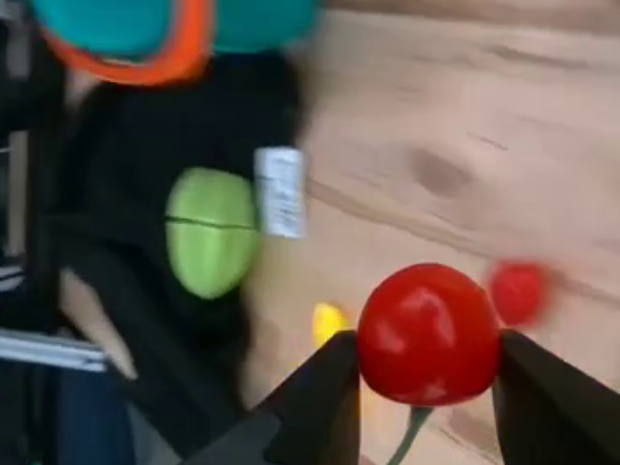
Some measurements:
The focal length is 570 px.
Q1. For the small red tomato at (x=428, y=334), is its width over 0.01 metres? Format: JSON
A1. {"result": true}

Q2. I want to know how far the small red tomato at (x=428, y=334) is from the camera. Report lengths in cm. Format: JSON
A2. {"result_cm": 9.2}

